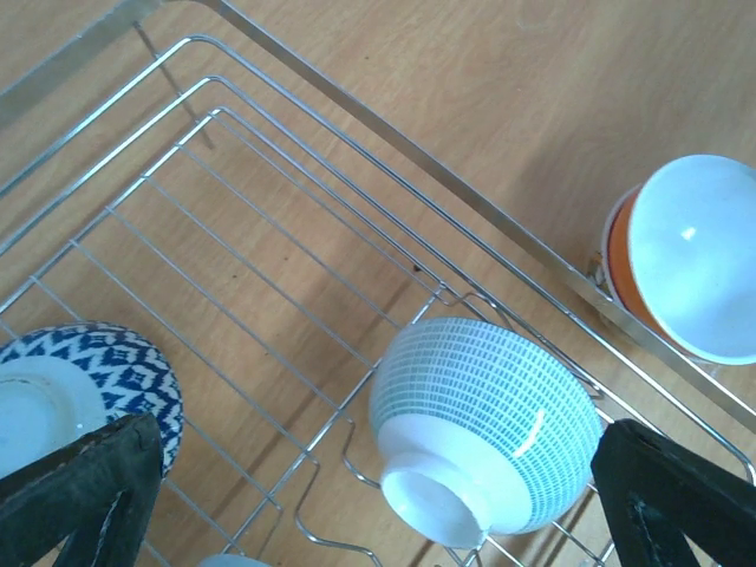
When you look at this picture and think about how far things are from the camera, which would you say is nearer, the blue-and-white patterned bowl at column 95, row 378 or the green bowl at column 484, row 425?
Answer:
green bowl
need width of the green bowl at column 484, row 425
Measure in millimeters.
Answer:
97
